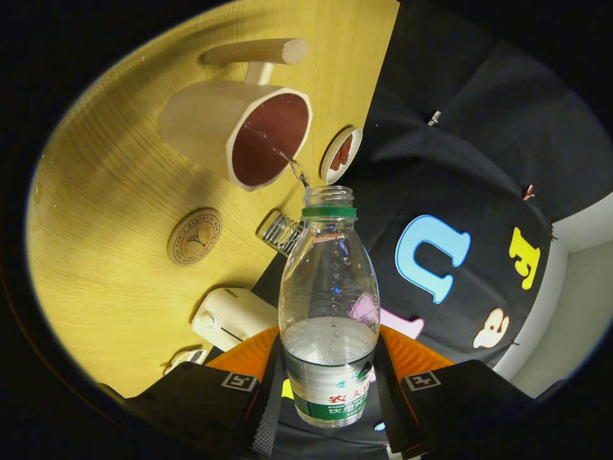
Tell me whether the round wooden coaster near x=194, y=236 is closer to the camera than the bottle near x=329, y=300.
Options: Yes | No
No
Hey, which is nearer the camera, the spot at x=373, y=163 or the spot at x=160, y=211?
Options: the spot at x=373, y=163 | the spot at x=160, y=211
the spot at x=160, y=211
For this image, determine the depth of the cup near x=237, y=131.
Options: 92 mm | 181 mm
92 mm
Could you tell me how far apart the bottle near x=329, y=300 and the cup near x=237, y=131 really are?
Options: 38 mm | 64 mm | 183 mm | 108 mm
108 mm
